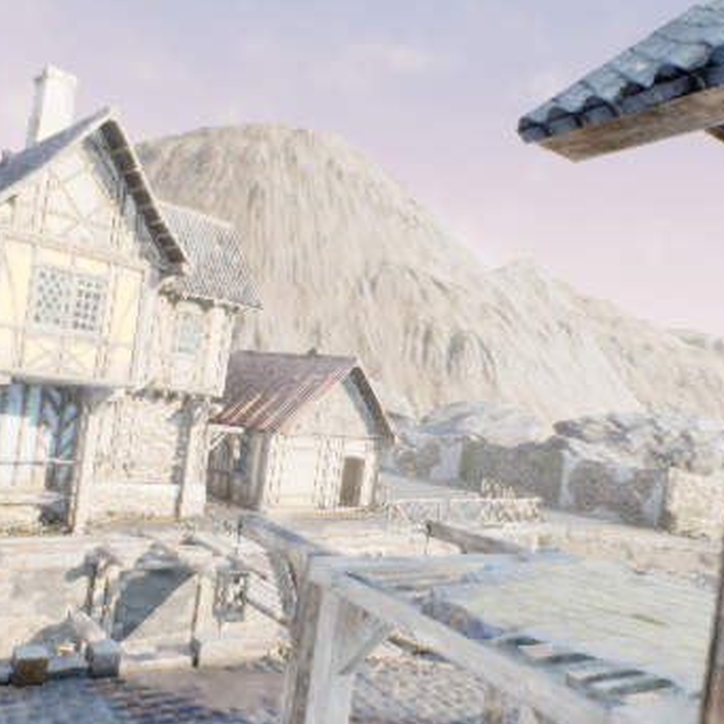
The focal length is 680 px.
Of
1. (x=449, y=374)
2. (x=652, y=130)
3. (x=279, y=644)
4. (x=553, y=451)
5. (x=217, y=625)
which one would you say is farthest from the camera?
(x=449, y=374)

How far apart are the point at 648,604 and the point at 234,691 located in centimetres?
644

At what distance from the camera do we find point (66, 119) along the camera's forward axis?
19009mm

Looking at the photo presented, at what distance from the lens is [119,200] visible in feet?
52.0

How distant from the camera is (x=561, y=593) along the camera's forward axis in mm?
5291

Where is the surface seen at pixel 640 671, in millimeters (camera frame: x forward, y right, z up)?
(4080, 1640, -1858)

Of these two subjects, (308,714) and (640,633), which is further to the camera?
(308,714)

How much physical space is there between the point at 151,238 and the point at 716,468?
38.0 metres

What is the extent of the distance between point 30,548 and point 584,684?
14.2 m

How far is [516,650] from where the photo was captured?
422 centimetres

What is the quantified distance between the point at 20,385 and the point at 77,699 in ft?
33.1

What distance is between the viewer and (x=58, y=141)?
16155 mm

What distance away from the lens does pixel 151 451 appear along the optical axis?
20804mm

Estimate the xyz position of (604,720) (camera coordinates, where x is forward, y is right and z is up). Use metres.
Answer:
(3.51, 1.24, -1.86)

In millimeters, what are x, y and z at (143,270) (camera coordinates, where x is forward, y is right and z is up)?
(16399, -5403, 2201)

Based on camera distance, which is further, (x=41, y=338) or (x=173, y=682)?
(x=41, y=338)

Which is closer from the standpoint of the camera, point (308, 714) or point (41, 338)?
point (308, 714)

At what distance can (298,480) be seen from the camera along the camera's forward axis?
986 inches

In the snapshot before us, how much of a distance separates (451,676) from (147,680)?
507 centimetres

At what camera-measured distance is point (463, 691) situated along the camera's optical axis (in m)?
10.8

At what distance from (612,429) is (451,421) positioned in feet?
35.8

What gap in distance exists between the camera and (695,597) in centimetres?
586

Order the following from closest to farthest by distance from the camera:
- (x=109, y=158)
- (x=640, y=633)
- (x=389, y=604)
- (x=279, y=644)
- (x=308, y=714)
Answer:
1. (x=640, y=633)
2. (x=389, y=604)
3. (x=308, y=714)
4. (x=279, y=644)
5. (x=109, y=158)
